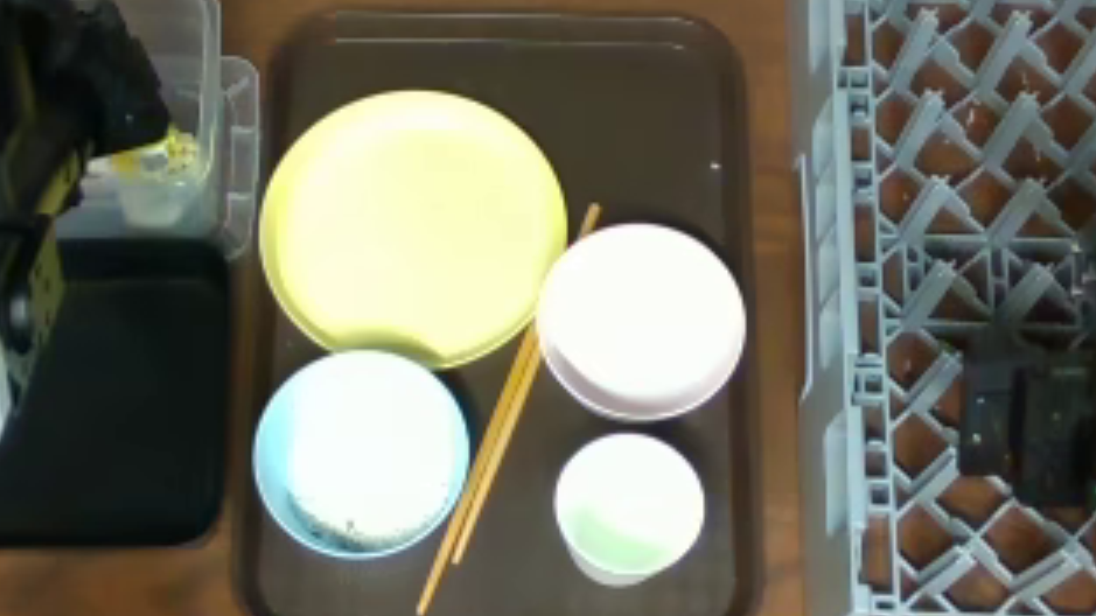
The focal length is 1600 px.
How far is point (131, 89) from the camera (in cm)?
73.0
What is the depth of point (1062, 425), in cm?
69.8
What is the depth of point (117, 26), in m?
0.711
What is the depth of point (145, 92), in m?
0.730
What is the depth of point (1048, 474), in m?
0.709
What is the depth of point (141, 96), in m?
0.731
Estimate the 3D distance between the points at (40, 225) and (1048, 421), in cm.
43.6
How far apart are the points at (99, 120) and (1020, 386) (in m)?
0.427
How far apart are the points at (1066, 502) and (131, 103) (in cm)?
46.0
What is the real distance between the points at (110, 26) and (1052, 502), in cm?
47.1
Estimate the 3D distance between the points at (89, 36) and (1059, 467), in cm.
47.2
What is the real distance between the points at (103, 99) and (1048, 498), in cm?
46.4
